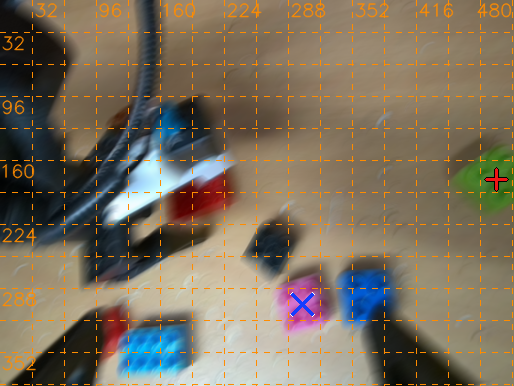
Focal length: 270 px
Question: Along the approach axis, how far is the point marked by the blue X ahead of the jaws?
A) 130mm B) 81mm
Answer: B

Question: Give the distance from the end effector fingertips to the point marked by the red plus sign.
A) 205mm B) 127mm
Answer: A

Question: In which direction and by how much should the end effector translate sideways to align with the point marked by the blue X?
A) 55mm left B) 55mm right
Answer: B

